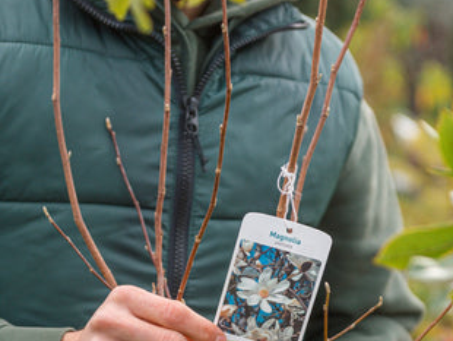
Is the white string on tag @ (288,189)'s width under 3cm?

Yes.

